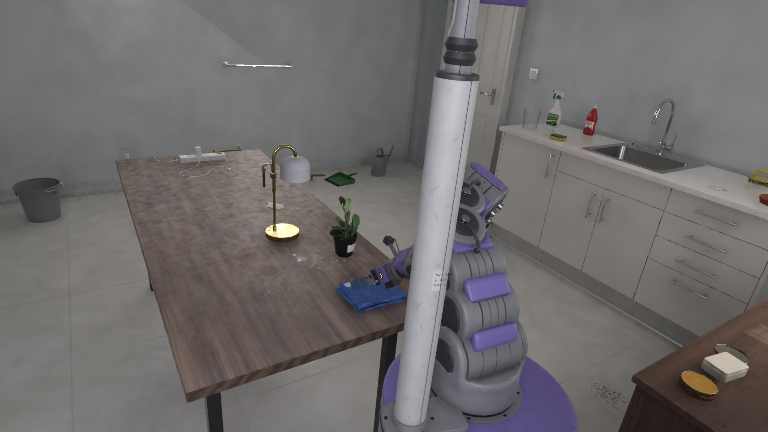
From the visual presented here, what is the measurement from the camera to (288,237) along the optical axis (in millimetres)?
1817

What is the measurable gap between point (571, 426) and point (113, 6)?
4.11 meters

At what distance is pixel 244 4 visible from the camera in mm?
3990

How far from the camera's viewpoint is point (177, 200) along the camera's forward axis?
2107mm

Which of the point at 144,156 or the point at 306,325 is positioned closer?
the point at 306,325

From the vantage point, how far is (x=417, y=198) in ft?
14.65

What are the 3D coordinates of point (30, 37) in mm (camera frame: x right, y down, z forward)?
(-2537, -1281, 3330)

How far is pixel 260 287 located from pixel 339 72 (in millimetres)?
3594

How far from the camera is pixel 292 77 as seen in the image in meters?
4.46

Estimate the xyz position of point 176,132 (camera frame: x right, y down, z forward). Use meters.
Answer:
(-1.830, -0.736, 4.093)

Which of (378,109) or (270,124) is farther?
(378,109)

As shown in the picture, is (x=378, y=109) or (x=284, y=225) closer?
(x=284, y=225)

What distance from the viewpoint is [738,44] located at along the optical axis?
263.9cm

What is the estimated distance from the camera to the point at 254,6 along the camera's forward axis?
158.99 inches

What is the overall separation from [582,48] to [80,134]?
3.96m

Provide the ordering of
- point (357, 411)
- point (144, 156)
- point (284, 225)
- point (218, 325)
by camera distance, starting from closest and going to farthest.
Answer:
point (218, 325) < point (284, 225) < point (357, 411) < point (144, 156)

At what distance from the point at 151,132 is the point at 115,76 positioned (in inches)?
20.07

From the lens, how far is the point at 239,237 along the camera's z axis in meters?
1.83

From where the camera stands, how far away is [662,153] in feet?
9.85

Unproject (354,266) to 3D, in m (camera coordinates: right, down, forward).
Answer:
(-0.108, 0.184, 1.695)

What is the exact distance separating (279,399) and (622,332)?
78.38 inches

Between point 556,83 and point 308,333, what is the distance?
316.1 centimetres

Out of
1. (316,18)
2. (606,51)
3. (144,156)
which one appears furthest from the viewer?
(316,18)
